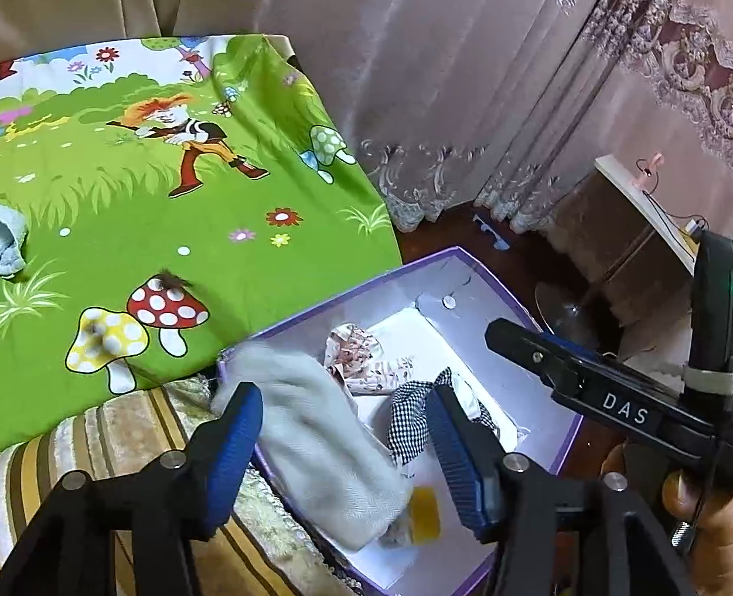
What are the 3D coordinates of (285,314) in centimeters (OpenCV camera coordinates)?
(-6.2, 1.3, 27.2)

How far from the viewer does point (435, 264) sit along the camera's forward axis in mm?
395

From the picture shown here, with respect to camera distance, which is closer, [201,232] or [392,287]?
[201,232]

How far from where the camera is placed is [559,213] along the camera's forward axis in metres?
1.63

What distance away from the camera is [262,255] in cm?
30.3

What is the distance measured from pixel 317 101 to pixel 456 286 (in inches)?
11.32

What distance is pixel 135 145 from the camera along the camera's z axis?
33.2cm

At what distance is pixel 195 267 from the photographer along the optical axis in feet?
0.88

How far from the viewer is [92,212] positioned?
257mm

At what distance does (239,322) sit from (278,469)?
0.364 ft

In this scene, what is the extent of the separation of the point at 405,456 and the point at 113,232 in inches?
12.63

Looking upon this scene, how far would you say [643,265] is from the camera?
54.57 inches

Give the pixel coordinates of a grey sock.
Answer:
(324,452)

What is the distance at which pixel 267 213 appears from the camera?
338 mm

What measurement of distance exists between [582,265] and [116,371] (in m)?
1.98

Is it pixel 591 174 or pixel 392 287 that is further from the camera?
pixel 591 174

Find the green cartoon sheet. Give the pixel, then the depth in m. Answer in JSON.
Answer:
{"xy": [143, 217], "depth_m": 0.276}

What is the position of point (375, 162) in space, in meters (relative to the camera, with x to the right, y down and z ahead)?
(0.029, -0.369, 0.935)

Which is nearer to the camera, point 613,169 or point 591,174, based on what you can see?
point 613,169
